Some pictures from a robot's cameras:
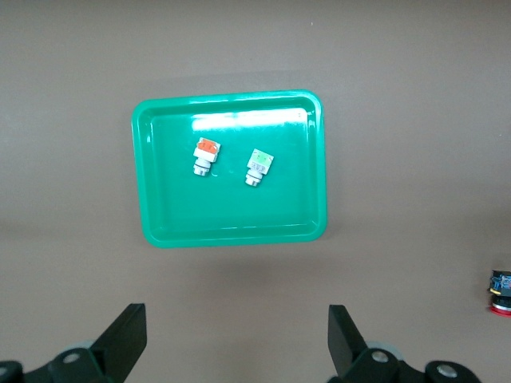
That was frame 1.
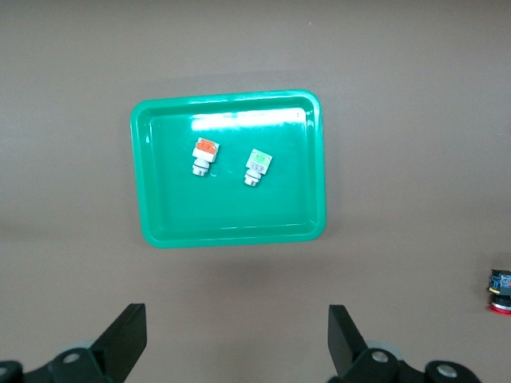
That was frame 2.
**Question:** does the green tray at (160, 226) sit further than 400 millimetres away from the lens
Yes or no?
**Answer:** yes

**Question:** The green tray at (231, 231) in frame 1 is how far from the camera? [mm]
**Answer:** 573

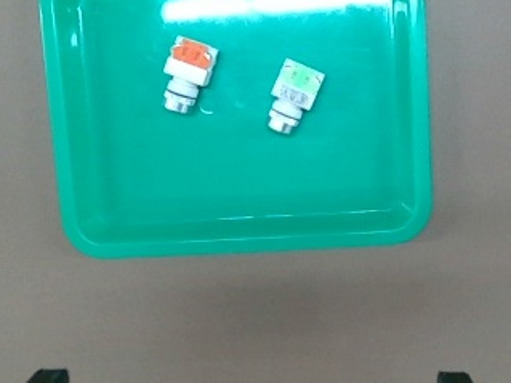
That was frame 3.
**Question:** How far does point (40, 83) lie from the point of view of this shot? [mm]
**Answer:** 582

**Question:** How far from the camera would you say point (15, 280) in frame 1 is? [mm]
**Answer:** 609

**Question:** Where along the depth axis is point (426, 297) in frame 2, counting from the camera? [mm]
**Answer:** 588

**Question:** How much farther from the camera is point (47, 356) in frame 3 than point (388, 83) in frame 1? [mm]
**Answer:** 89

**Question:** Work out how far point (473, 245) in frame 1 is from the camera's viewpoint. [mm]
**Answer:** 573

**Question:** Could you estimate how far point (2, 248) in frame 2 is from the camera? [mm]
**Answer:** 602

